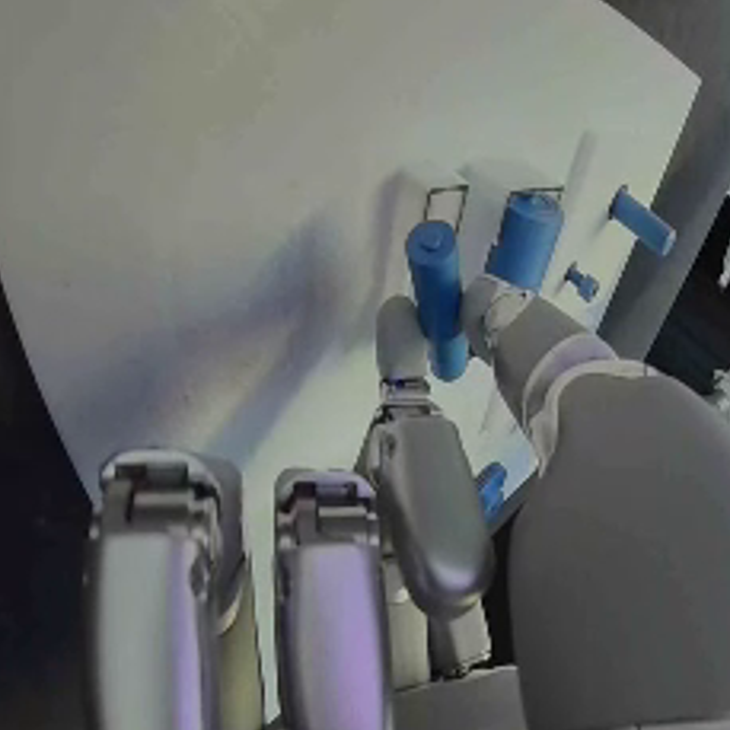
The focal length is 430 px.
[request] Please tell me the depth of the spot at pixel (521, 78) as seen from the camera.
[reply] Roughly 14.6 centimeters.
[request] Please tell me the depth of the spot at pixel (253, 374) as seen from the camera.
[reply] Roughly 14.3 centimeters.
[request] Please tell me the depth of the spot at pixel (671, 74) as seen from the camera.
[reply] Roughly 21.0 centimeters.
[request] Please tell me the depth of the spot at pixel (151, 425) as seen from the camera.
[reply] Roughly 12.5 centimeters.
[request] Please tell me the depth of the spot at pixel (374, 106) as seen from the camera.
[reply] Roughly 12.0 centimeters.
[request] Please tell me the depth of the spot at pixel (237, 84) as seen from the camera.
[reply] Roughly 9.6 centimeters.
